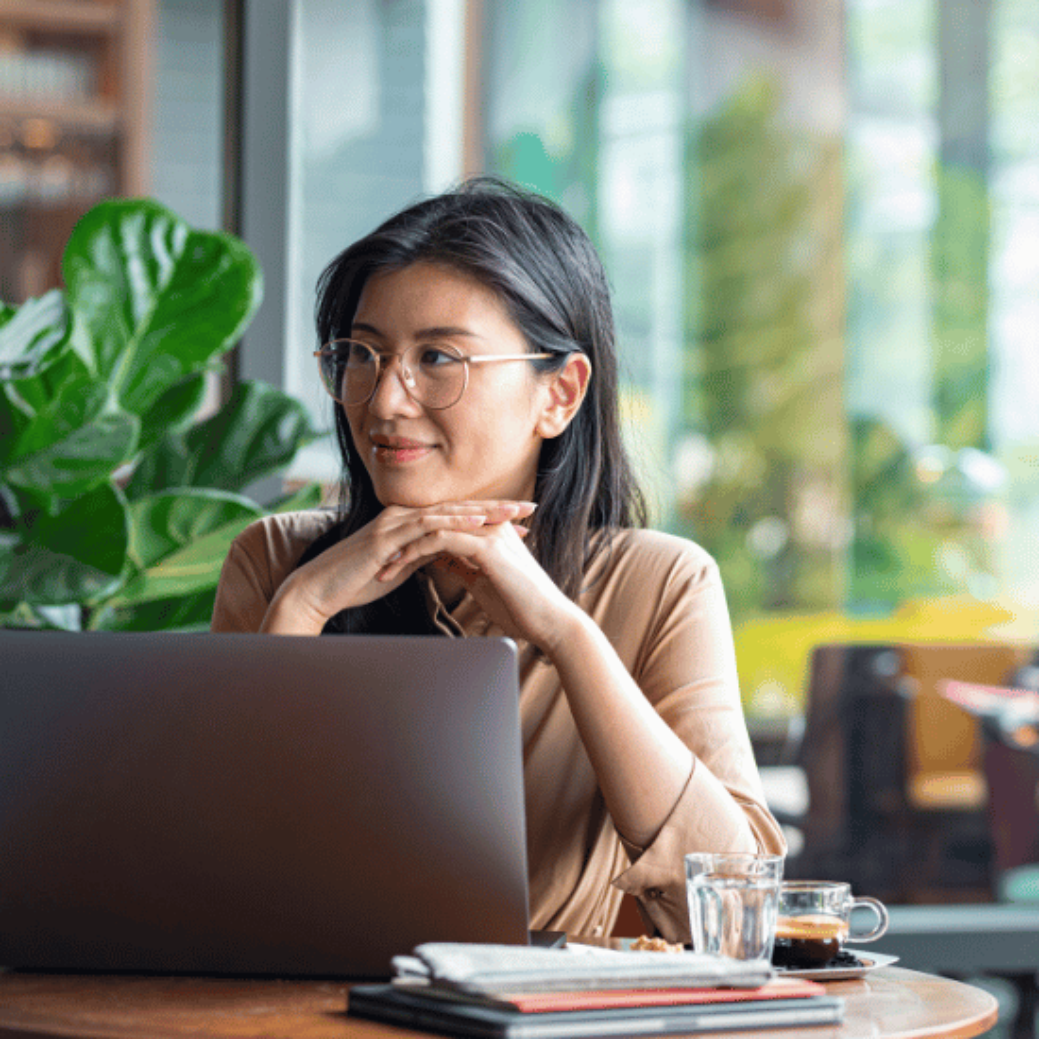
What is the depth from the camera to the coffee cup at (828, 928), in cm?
226.1
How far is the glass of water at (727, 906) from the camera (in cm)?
215.3
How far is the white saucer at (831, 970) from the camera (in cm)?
223.3
